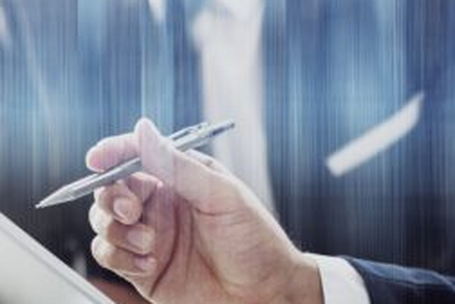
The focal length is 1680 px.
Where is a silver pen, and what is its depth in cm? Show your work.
Location: (134, 163)
Edges: (37, 207), (233, 122)
Size in the image = sqrt((233 - 37)^2 + (207 - 122)^2) = 214 px
Actual size ≈ 13.8 cm
Distance = focal length * actual size / size in the image = 1680 * 13.8 / 214 = 108.3 cm
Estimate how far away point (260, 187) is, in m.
1.09
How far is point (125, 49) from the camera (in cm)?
110.4
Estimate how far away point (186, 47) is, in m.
1.10
